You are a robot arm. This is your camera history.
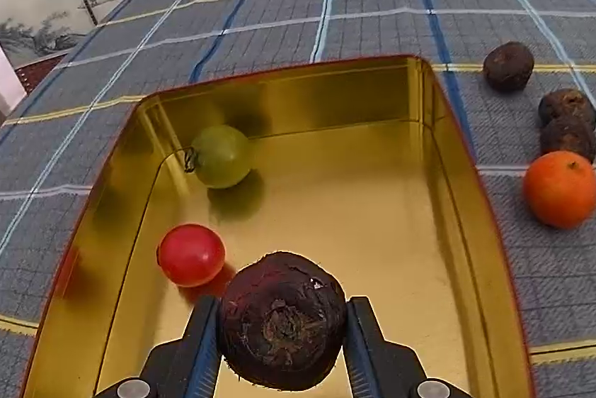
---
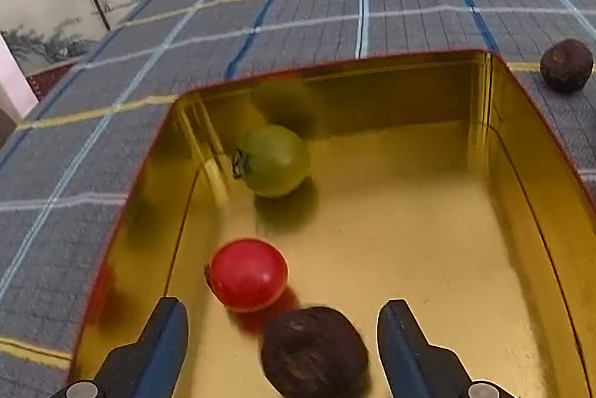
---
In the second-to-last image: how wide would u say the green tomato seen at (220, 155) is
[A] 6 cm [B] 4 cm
B
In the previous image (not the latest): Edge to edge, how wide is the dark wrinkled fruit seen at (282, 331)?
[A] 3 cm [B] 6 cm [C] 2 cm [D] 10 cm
A
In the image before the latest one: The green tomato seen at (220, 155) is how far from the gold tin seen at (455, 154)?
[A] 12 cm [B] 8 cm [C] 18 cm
A
